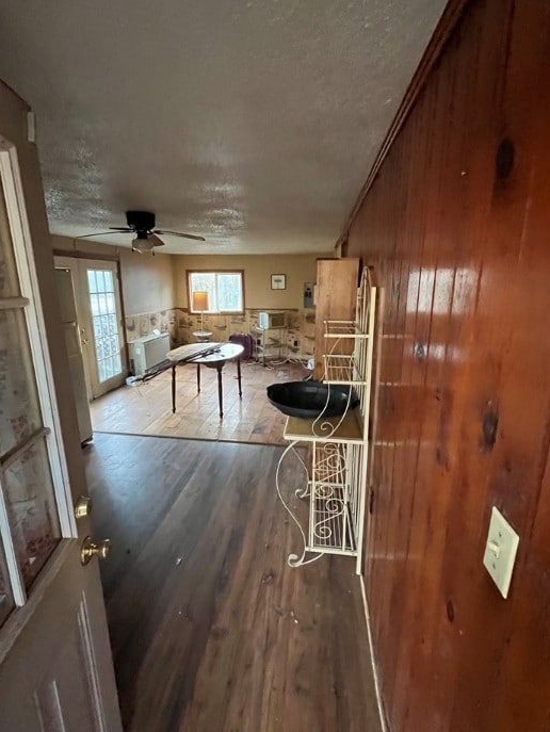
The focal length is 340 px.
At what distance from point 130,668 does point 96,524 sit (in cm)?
105

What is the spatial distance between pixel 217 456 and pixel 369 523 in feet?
5.87

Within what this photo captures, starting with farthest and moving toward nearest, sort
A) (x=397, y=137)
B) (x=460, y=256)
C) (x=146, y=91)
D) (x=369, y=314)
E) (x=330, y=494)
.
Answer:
(x=330, y=494), (x=369, y=314), (x=397, y=137), (x=146, y=91), (x=460, y=256)

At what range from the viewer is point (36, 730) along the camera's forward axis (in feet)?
2.43

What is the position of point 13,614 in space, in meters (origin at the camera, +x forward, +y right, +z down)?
(0.70, -0.53, 0.50)

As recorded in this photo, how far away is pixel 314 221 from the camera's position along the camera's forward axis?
3017 mm

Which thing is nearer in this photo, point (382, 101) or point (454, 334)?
point (454, 334)

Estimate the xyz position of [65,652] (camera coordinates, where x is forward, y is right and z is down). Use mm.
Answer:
(858, -521, 711)

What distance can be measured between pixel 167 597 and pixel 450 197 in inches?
83.6

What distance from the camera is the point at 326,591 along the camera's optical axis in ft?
5.99

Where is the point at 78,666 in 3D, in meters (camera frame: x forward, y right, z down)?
(0.93, -0.53, 0.80)

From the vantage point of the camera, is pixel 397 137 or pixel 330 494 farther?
pixel 330 494

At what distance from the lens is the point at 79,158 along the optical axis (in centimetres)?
147

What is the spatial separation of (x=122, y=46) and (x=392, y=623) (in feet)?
5.98

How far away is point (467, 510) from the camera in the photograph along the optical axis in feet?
2.09

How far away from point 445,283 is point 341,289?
138cm

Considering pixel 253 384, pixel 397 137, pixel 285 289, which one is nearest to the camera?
pixel 397 137

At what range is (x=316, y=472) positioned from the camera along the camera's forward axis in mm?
2558

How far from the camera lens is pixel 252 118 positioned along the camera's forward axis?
1.09 meters

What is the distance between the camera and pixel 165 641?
1578 millimetres

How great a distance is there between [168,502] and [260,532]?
0.77 metres

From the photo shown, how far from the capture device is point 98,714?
1032 millimetres

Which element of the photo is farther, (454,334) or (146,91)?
(146,91)
